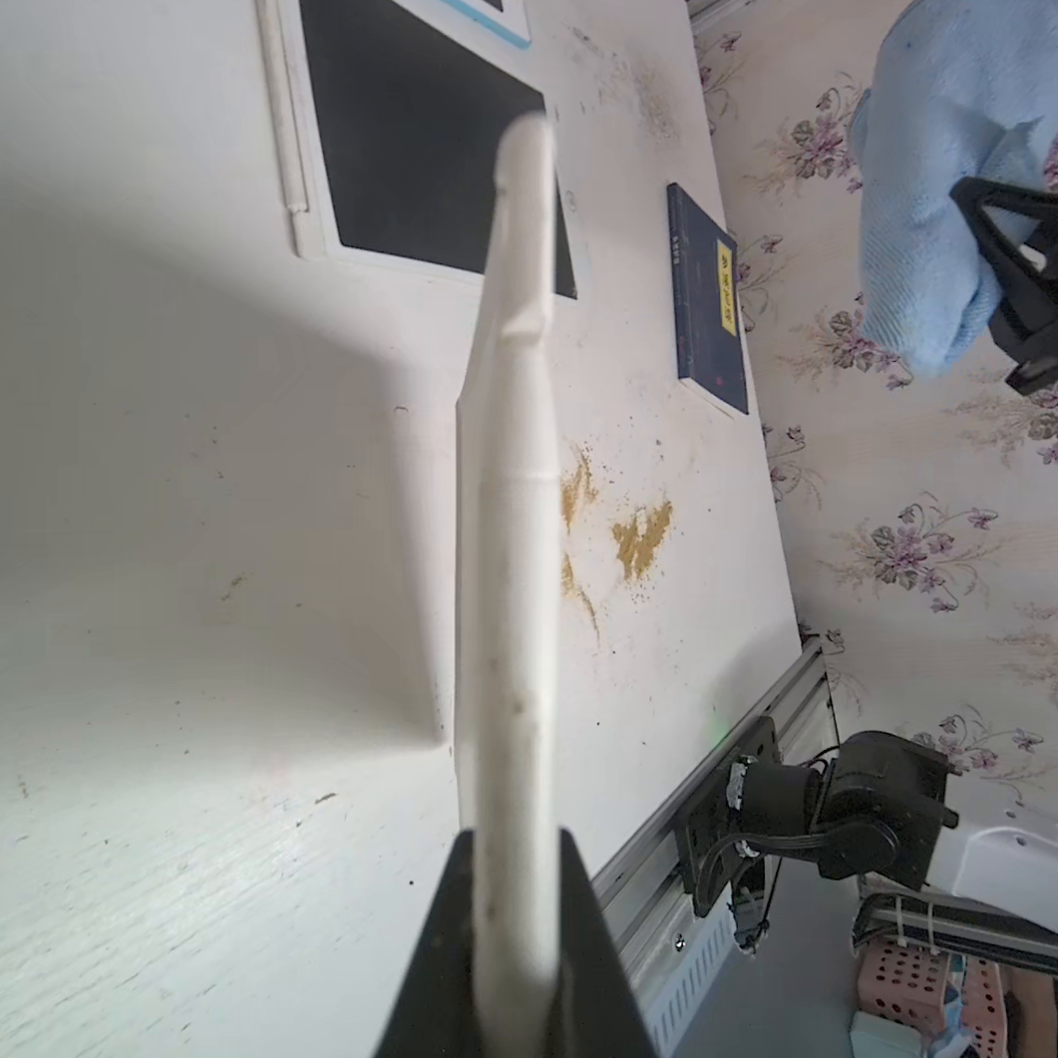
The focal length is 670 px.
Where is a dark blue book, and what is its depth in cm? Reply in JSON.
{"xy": [711, 367], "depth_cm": 62.6}
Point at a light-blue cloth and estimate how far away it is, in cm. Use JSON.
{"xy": [963, 105], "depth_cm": 33.8}
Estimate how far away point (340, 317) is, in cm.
30.6
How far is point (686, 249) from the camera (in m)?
0.628
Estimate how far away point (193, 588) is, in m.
0.236
